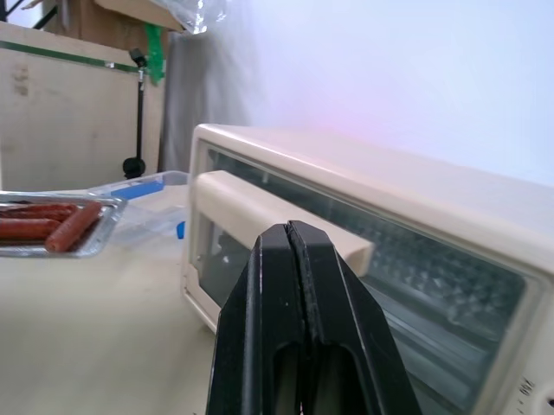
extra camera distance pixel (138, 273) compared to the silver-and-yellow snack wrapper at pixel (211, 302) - not in frame
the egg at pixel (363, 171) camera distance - egg not visible
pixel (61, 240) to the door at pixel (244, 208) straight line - 296 millimeters
